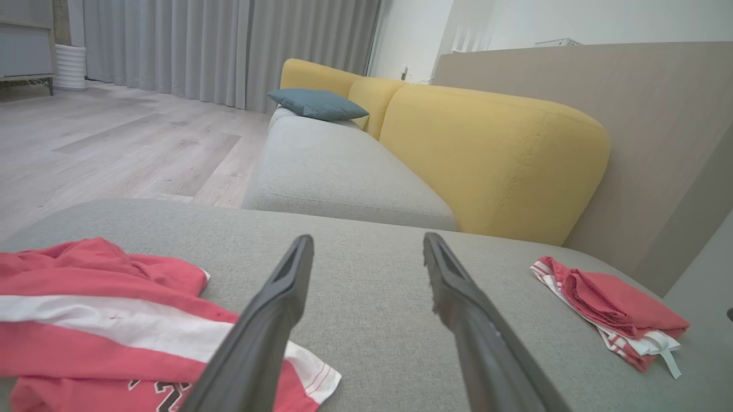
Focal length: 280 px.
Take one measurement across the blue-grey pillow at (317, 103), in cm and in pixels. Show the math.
True size ≈ 64.4 cm
Edges: (269, 96), (367, 112)
Size in pixels = sqrt((367 - 269)^2 + (112 - 96)^2) = 99 px
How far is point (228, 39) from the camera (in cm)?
305.4
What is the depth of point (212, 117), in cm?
264.7
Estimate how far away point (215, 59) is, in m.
3.112
